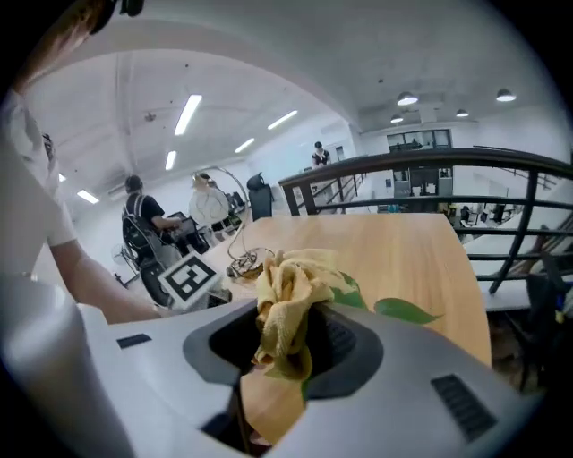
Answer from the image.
distance from camera to the spot at x=183, y=124? No need to be exact. Close to 1.8 m.
What's the depth of the spot at x=246, y=118 in this frame? No need to be exact. Roughly 3.6 m from the viewpoint.
Tell me the distance from the camera to the spot at x=328, y=138. No need to be exact. The camera is 4.1 m from the spot at x=328, y=138.
Let me know whether the spot at x=324, y=229 is farther from the camera than 0.5 m. yes
